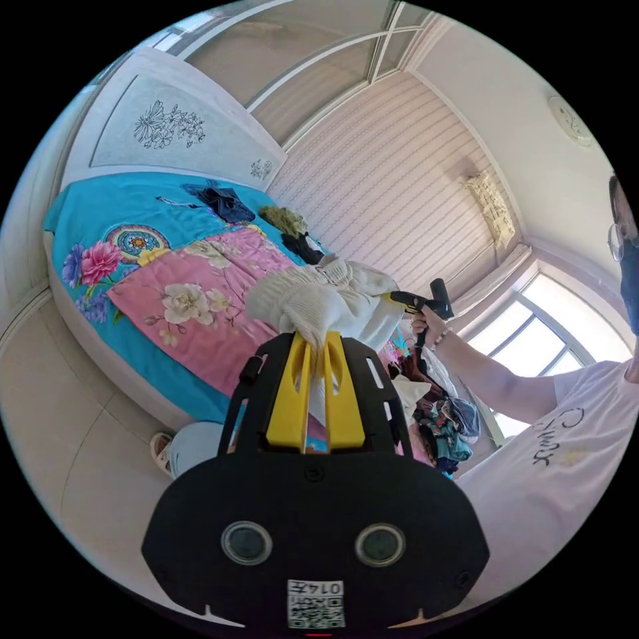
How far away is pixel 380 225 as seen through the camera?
6.317 ft

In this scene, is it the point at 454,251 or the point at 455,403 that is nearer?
the point at 455,403

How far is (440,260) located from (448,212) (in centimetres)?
64.1

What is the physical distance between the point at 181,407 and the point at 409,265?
8.214ft

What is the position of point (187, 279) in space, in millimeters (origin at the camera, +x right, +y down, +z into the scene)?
(-330, -116, 382)

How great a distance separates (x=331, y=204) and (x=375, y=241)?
663 mm

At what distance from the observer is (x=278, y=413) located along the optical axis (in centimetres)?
6.9

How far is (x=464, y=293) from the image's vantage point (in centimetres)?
219.6

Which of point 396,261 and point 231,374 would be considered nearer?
point 231,374

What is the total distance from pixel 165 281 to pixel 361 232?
6.885ft

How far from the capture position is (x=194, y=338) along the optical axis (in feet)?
1.088

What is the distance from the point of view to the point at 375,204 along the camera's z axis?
70.82 inches

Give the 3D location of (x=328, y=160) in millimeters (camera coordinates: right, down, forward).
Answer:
(72, -1793, 1555)

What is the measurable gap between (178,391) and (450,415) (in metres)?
1.121

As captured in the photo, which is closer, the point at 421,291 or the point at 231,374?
the point at 231,374

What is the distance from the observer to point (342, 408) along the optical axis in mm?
72

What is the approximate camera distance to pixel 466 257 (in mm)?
1996

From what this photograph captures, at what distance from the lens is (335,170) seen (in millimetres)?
1611

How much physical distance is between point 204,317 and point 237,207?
0.716m

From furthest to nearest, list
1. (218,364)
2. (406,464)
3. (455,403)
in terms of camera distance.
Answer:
(455,403)
(218,364)
(406,464)

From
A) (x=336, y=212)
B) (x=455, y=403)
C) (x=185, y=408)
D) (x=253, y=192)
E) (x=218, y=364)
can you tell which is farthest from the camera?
(x=336, y=212)

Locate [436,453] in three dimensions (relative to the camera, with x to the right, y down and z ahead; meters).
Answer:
(0.581, 0.640, 0.709)

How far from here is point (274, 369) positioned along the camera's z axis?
0.285 feet
